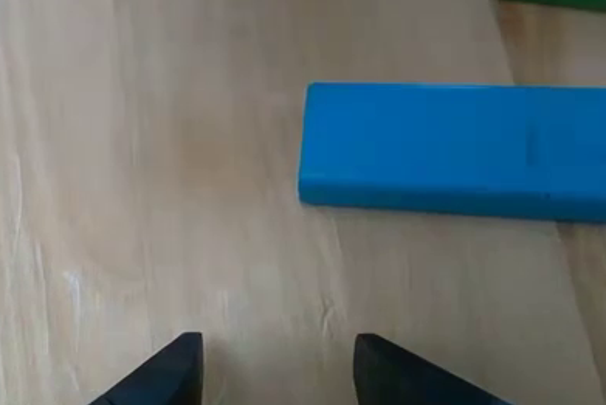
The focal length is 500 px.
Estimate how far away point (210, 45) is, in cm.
13.0
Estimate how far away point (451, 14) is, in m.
0.122
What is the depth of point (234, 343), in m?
0.115
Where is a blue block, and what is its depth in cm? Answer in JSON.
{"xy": [566, 154], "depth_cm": 9.8}
